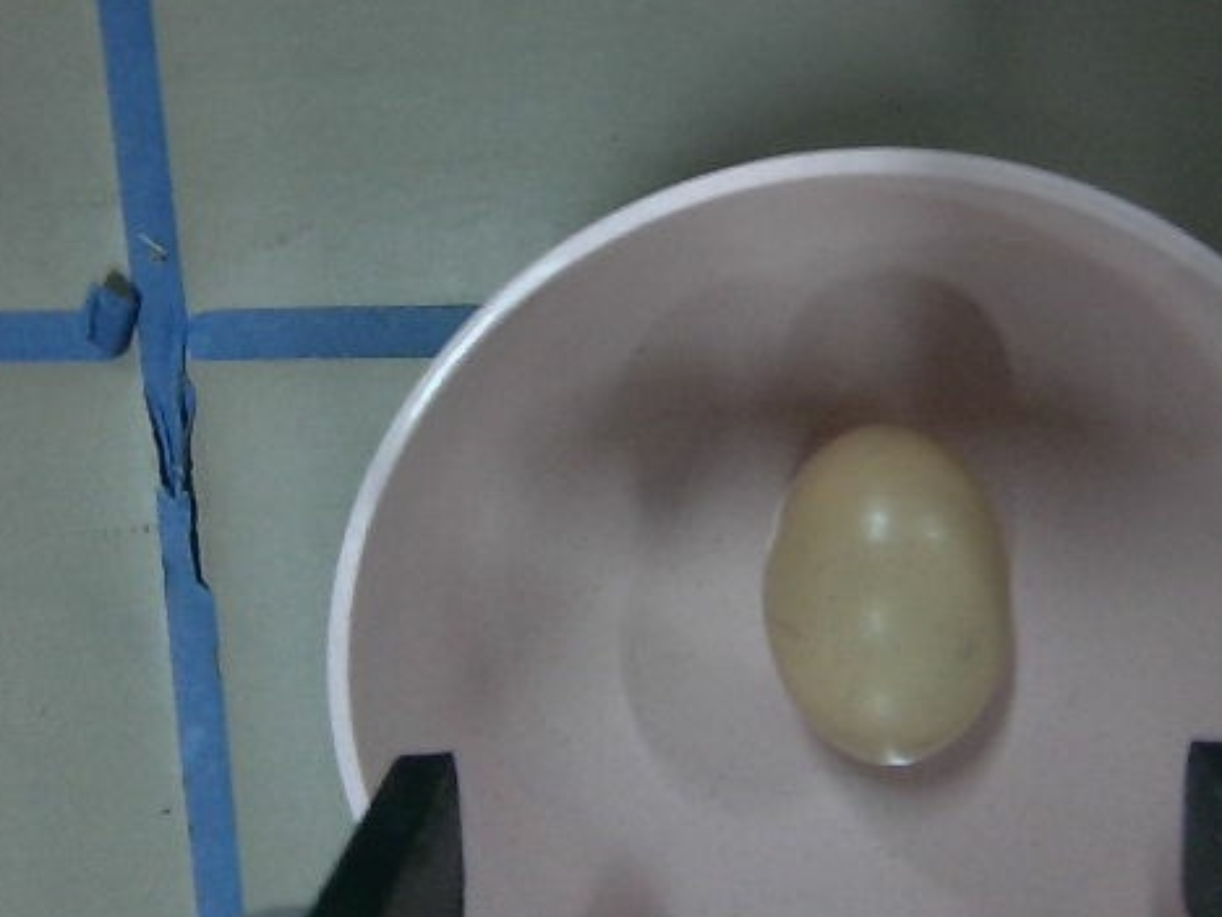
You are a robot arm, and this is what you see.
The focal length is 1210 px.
Next: overall length of the egg.
A. 8.2cm
B. 5.6cm
C. 2.7cm
D. 3.9cm
B

For my lab report, what is the width of the egg?
A. 2.3cm
B. 1.4cm
C. 4.0cm
C

Distance between the egg @ (889,630) and the pink bowl @ (547,604) please
A. 16.8cm
B. 6.2cm
C. 3.7cm
D. 10.2cm
B

